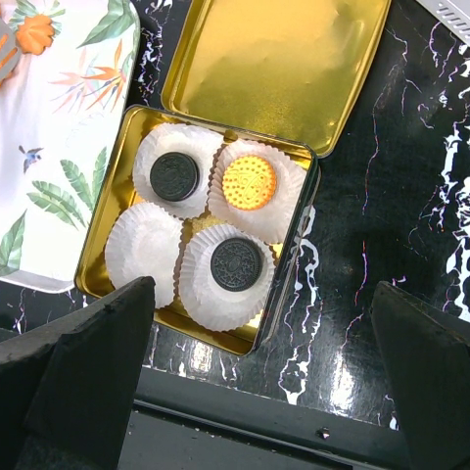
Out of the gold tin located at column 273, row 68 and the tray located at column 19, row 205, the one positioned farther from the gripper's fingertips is the tray.
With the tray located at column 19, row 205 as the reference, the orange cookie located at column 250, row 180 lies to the right in the picture.
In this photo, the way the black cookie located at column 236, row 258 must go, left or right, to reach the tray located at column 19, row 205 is left.
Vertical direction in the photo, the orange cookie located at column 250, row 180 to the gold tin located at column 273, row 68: up.
